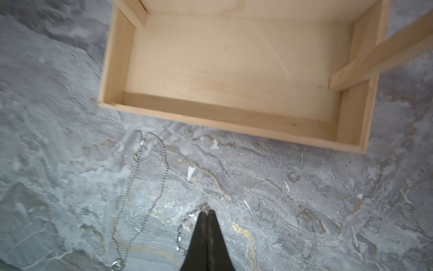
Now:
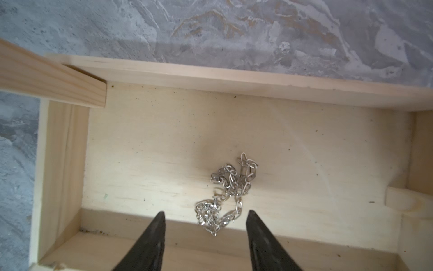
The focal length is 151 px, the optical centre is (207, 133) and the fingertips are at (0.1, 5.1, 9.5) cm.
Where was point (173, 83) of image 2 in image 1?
[188, 7]
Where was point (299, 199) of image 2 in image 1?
[267, 85]
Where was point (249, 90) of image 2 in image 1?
[234, 8]
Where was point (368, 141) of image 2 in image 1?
[319, 45]
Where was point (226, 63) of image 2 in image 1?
out of view
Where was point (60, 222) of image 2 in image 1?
[114, 89]
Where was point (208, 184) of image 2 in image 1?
[206, 75]
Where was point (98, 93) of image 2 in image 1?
[142, 15]
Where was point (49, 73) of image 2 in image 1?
out of view
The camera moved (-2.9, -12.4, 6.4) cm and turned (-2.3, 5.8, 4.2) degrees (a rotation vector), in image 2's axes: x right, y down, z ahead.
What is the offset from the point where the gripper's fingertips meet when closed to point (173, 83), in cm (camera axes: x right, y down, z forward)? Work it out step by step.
Same point in image 1: (188, 7)
Lens distortion: small, but non-square pixels can throw off triangulation
Depth by eye ≈ 12.5 cm
Right of the camera ≈ -2.8 cm
Down from the camera ≈ -3.9 cm
Offset = (right, down, depth) - fingertips = (-2.8, -3.9, 12.5) - (0.1, 5.1, 9.5) = (-2.9, -9.0, 3.0) cm
Between the fingers? no
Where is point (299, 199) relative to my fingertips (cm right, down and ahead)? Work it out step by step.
Same point in image 1: (267, 85)
Lens distortion: small, but non-square pixels can throw off triangulation
Depth by eye ≈ 13.3 cm
Right of the camera ≈ 8.1 cm
Down from the camera ≈ 5.4 cm
Offset = (right, down, depth) - fingertips = (8.1, 5.4, 13.3) - (0.1, 5.1, 9.5) = (8.0, 0.3, 3.8) cm
Between the fingers? no
